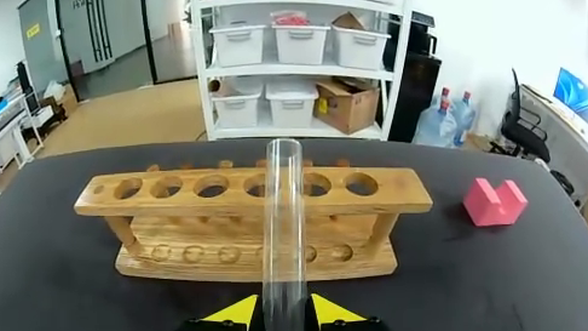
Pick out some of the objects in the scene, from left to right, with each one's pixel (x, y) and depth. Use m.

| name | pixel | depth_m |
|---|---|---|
| wooden test tube rack | [196, 224] | 0.214 |
| white plastic bin | [237, 45] | 1.146 |
| white plastic bin | [237, 108] | 1.437 |
| white storage shelf | [265, 127] | 1.534 |
| white storage shelf | [270, 66] | 1.237 |
| white plastic bin | [292, 100] | 1.393 |
| white plastic bin | [295, 44] | 1.153 |
| cardboard box | [349, 106] | 1.389 |
| white plastic bin | [355, 49] | 1.164 |
| pink block | [485, 206] | 0.224 |

